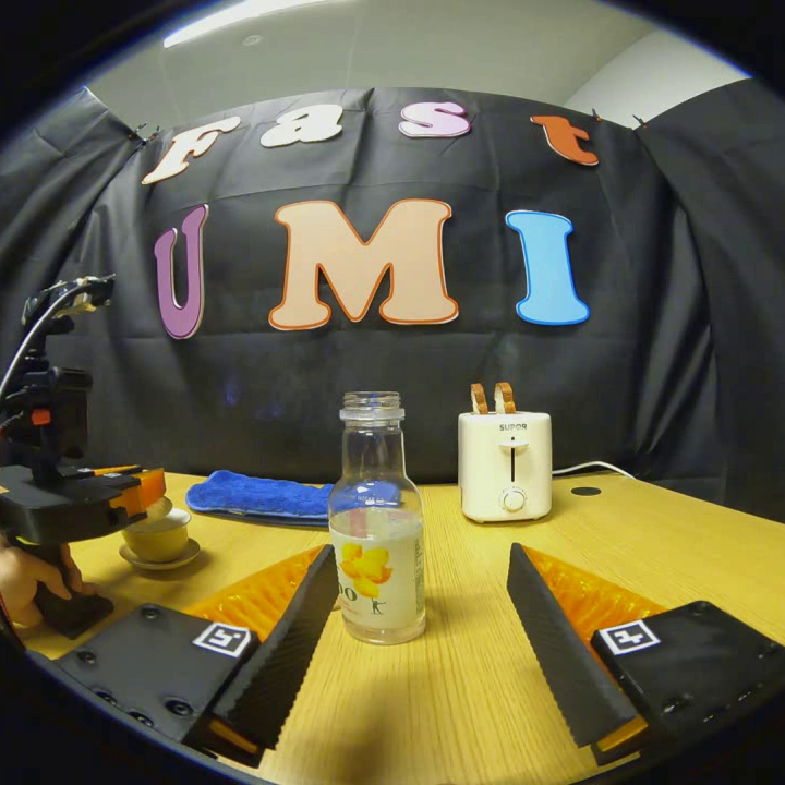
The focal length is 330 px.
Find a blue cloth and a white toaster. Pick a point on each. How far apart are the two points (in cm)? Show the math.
Blue cloth: at (246, 497), depth ≈ 44.4 cm
White toaster: at (504, 437), depth ≈ 44.9 cm
Offset in the image plane ≈ 40.1 cm
Depth offset = 44.9 − 44.4 = 0.5 cm
Straight-line distance = √(offset in the image plane² + depth offset²) = √(40.1² + 0.5²) = 40.1 cm
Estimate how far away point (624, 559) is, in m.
0.287
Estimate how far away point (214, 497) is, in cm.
43.1
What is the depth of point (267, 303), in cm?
60.1
